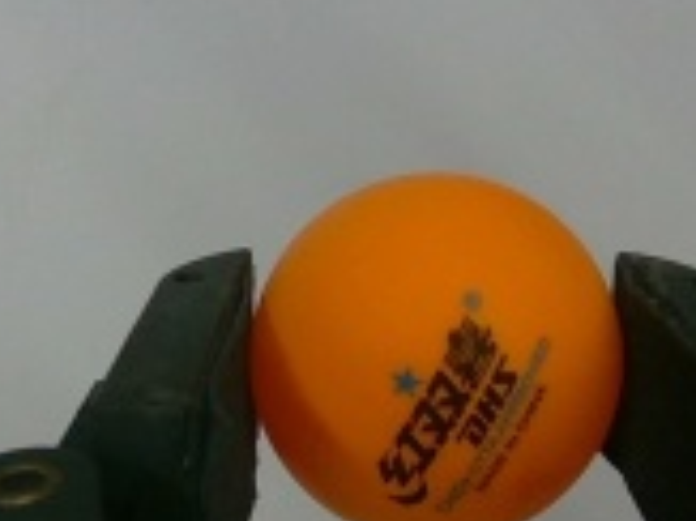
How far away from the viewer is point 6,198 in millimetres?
240

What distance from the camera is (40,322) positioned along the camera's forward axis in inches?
9.09

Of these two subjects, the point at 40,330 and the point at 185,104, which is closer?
the point at 40,330

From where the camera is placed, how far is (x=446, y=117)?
0.256 meters

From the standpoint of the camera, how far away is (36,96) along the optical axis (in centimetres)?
25.0

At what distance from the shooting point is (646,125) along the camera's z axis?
0.852ft

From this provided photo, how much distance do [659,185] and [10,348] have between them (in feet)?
0.576

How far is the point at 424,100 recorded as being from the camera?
0.843ft

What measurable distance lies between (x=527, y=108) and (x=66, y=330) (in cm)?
13.7

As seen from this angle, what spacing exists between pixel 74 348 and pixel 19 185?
0.046 m

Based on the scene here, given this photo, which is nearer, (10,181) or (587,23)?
(10,181)

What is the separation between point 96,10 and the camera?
0.259m

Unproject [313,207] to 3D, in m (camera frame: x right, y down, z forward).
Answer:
(-0.009, -0.014, 0.246)

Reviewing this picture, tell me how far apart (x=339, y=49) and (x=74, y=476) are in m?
0.208

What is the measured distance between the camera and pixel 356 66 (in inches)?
10.20

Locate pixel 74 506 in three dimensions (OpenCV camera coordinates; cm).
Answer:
(-1.9, 1.7, 6.4)

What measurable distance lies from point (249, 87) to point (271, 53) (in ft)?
0.040

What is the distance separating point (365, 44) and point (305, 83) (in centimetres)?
2.1

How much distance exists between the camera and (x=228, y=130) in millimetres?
250

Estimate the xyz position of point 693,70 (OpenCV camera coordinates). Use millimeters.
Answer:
(99, -55, 266)
